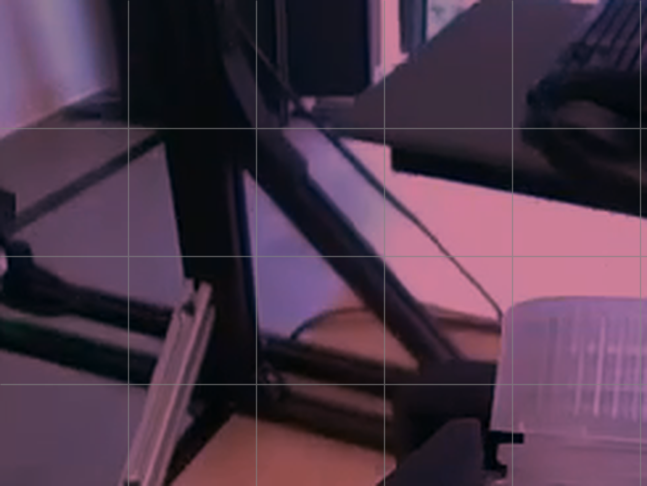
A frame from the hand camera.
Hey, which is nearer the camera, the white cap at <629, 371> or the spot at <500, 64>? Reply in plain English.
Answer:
The white cap at <629, 371> is closer to the camera.
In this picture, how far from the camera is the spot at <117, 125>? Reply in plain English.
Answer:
Estimated at 328.7 centimetres.
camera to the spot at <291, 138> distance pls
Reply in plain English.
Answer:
The spot at <291, 138> sits about 53.5 centimetres away.
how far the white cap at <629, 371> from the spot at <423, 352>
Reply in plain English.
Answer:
My estimate is 45.6 centimetres.
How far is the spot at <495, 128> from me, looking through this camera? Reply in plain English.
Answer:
I'd say 90.6 centimetres.
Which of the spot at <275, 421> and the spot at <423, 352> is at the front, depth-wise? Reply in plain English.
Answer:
The closer one is the spot at <423, 352>.
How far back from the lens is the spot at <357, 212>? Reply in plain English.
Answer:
Roughly 55.3 centimetres from the viewpoint.
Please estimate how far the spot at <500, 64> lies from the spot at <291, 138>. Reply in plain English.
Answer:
It's about 60.3 centimetres.
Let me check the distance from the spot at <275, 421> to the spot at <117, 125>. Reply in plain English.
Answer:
The distance is about 279.0 centimetres.
